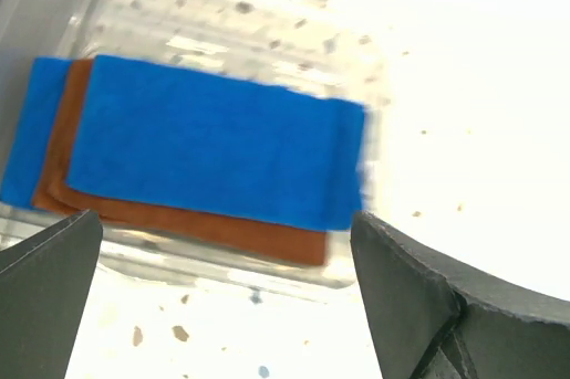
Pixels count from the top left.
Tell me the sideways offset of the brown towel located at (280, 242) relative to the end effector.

right 0.043 m

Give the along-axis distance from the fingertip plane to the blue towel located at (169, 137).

roughly 0.217 m

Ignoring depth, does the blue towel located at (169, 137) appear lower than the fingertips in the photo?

no

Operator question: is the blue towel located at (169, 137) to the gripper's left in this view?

yes

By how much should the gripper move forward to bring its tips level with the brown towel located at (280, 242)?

roughly 0.139 m

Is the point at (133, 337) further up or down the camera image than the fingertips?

down

